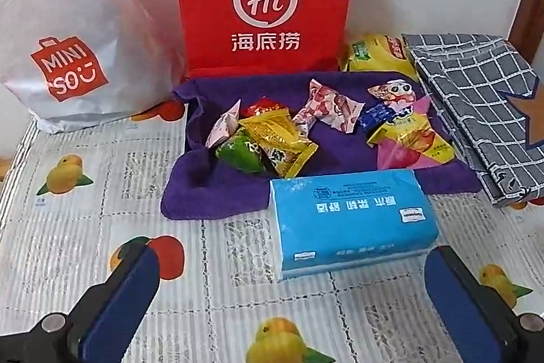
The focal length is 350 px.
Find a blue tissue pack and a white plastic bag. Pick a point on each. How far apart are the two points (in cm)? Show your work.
Blue tissue pack: pixel (344, 220), depth ≈ 31.5 cm
White plastic bag: pixel (63, 34), depth ≈ 34.1 cm
Gap across the image ≈ 38.1 cm
Depth gap = 34.1 - 31.5 = 2.6 cm
Total distance = √(gap across the image² + depth gap²) = √(38.1² + 2.6²) = 38.2 cm
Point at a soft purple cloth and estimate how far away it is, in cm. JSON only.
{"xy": [204, 187], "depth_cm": 39.4}
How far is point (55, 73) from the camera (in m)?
0.39
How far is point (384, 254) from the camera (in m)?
0.33
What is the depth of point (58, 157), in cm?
41.6
